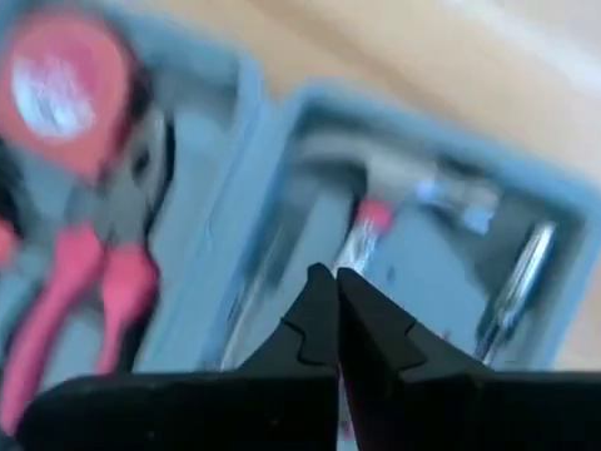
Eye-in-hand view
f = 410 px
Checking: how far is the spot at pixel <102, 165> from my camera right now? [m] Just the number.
0.167

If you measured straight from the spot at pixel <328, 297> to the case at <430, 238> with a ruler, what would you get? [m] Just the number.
0.087

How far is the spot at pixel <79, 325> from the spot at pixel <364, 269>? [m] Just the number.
0.121

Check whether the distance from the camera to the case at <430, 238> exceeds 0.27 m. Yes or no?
no

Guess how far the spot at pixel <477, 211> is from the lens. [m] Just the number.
0.159

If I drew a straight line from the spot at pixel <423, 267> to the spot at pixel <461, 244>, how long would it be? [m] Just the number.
0.017

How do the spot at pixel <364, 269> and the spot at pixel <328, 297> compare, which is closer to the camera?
spot at pixel <328, 297>

